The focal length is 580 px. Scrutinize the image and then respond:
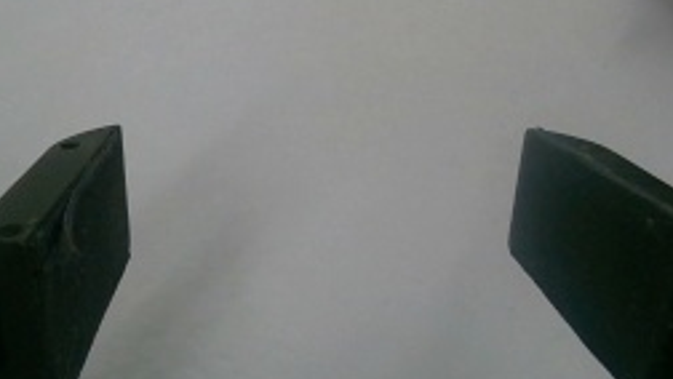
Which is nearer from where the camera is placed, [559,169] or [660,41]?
[559,169]

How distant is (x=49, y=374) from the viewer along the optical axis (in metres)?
0.069

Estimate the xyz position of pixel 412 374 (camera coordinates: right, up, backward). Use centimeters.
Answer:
(2.0, -5.2, -16.9)

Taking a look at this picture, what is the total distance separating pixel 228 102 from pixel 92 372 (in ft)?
0.295

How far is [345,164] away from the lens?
0.629 ft

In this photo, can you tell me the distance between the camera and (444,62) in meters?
0.231

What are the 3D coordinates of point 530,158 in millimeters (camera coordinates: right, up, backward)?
(34, 6, -108)

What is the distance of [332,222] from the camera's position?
0.180m

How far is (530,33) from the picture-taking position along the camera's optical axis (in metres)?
0.260

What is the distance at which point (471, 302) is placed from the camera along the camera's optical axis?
0.616 feet

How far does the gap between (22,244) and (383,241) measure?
13.2 cm

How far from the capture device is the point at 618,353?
0.088 m

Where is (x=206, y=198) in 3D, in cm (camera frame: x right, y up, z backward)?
(-3.8, -0.3, -16.6)

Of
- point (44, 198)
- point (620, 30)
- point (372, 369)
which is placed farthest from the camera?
point (620, 30)

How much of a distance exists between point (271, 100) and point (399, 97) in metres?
0.050

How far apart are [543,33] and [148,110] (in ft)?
0.590

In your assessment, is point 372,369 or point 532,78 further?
point 532,78

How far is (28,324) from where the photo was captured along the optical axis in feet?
0.217

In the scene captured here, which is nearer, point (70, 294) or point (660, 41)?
point (70, 294)

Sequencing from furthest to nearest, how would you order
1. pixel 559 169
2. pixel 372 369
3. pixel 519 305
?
pixel 519 305 → pixel 372 369 → pixel 559 169

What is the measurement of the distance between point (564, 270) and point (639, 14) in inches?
9.88

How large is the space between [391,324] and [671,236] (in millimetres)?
105

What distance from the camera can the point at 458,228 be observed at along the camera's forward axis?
0.198 meters
